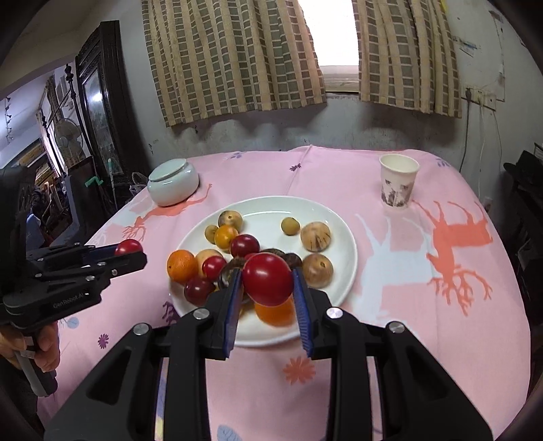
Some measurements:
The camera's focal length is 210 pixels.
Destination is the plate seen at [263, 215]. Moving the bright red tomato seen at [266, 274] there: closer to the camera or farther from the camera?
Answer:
farther
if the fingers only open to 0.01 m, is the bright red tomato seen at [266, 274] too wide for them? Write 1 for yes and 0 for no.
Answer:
1
